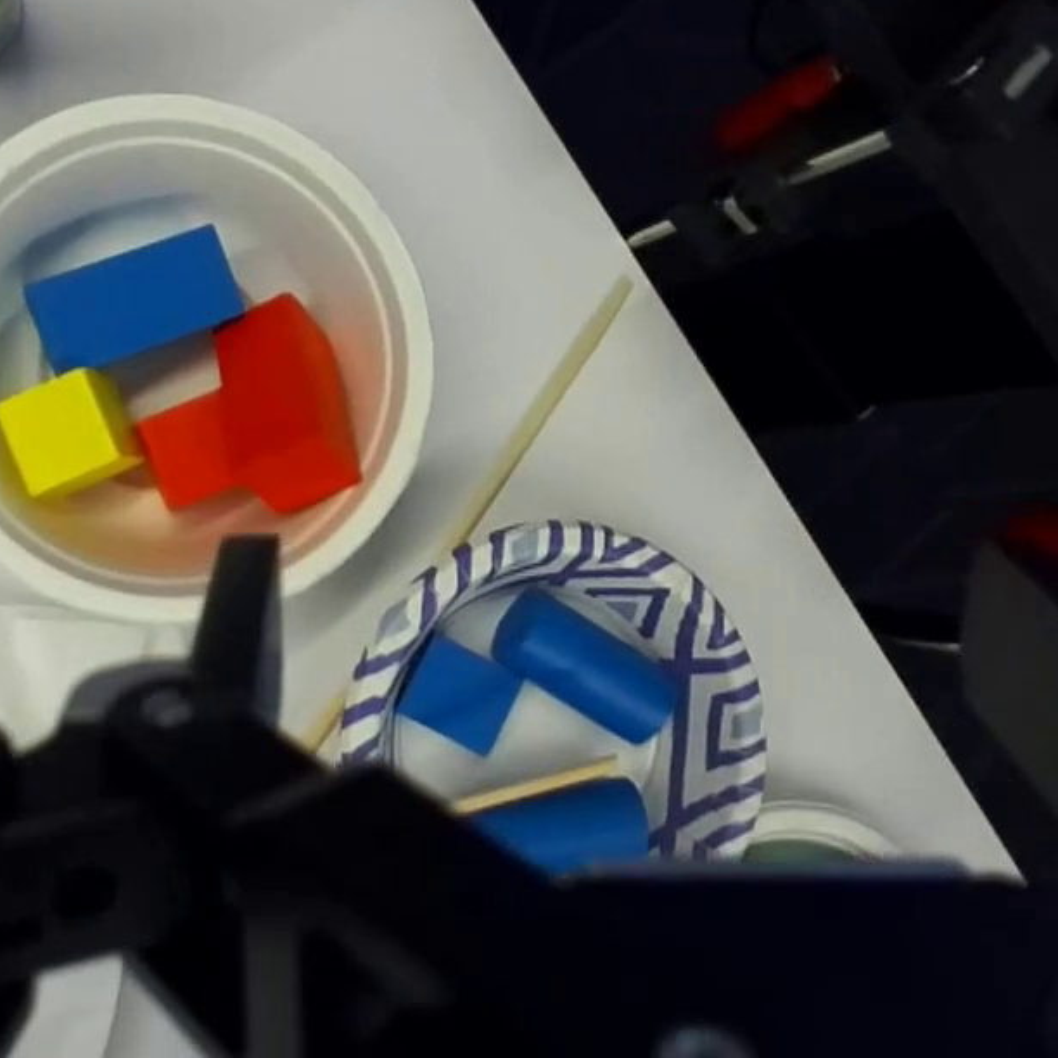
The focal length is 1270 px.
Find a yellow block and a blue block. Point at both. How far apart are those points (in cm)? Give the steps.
Yellow block: at (64, 434), depth ≈ 37.5 cm
Blue block: at (133, 298), depth ≈ 38.8 cm
Gap across the image ≈ 4.6 cm
Depth gap = 38.8 - 37.5 = 1.3 cm
Total distance = √(gap across the image² + depth gap²) = √(4.6² + 1.3²) = 4.8 cm
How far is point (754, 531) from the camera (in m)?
0.481
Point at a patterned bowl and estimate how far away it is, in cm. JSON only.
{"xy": [726, 721], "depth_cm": 44.0}
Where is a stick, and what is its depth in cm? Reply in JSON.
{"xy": [536, 787], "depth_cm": 43.5}
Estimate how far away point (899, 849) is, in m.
0.486
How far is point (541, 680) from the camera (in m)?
0.430
